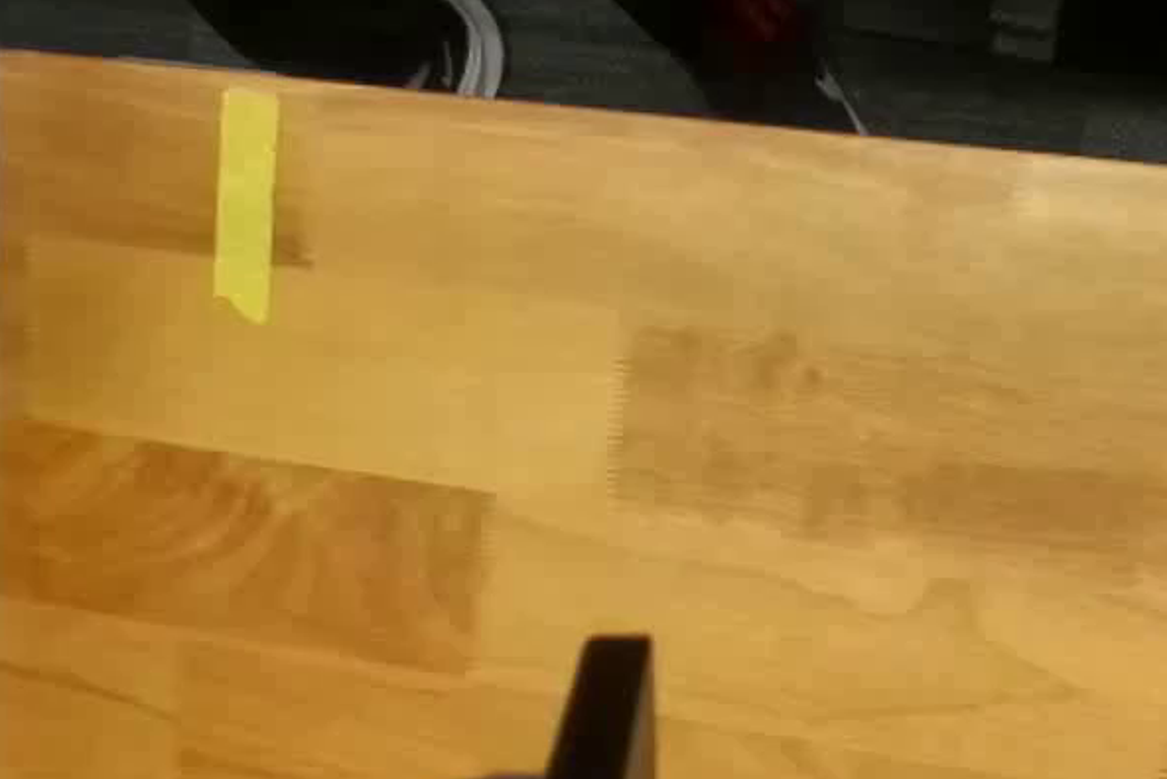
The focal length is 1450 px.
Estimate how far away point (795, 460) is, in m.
0.53
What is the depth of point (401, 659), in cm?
58.6
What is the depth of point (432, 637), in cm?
58.1
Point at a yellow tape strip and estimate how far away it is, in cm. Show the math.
Pixel: (243, 202)
Endpoints: (241, 313), (250, 91)
Apparent size = √((250 - 241)² + (313 - 91)²) = 222 px
Actual size ≈ 8.6 cm
Depth = focal length · actual size / apparent size = 1450 · 8.6 / 222 = 56.2 cm
